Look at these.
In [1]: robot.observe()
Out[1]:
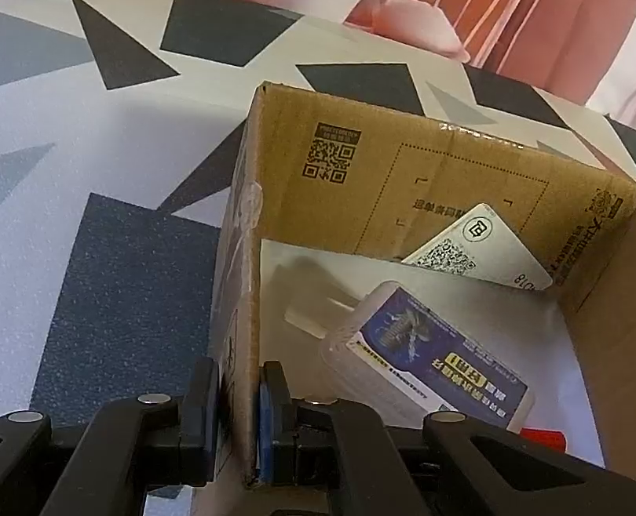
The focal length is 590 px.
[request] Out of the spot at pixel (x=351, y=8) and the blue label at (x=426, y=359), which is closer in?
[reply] the blue label at (x=426, y=359)
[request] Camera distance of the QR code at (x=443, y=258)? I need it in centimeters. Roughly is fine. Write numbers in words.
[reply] twenty-nine centimetres
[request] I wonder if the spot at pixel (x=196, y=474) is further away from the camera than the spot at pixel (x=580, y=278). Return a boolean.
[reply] false
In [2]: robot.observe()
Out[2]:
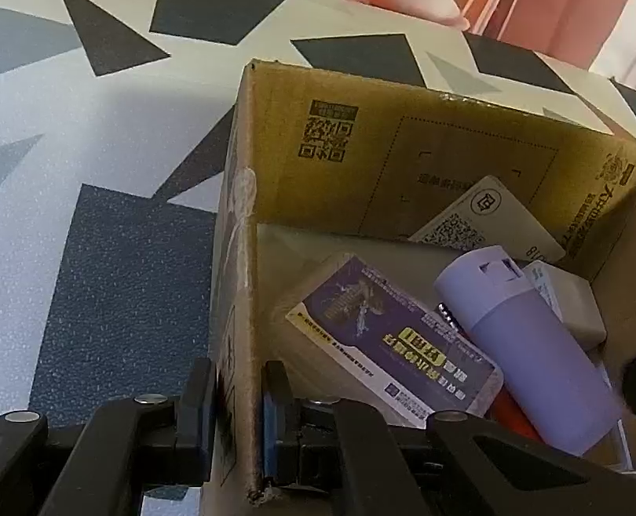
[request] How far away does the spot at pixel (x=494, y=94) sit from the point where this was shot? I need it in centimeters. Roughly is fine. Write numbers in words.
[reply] forty-five centimetres
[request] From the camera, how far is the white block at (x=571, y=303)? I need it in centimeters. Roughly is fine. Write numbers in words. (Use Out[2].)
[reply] twenty-six centimetres
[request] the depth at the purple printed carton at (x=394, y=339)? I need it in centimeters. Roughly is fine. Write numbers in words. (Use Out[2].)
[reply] twenty centimetres
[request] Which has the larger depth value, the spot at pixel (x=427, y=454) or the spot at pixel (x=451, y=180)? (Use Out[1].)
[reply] the spot at pixel (x=451, y=180)
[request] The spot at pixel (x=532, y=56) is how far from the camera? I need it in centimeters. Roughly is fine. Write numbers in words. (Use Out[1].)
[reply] fifty-five centimetres
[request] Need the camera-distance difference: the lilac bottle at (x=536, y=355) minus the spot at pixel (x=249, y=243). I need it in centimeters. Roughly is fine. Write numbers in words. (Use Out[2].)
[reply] five centimetres
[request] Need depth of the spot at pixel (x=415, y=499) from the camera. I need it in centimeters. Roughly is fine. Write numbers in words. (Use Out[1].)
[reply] seven centimetres
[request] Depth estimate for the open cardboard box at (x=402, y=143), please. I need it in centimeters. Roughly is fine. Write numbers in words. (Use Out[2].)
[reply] twenty-four centimetres
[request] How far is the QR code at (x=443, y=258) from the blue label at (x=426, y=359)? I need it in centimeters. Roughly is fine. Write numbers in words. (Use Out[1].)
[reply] nine centimetres
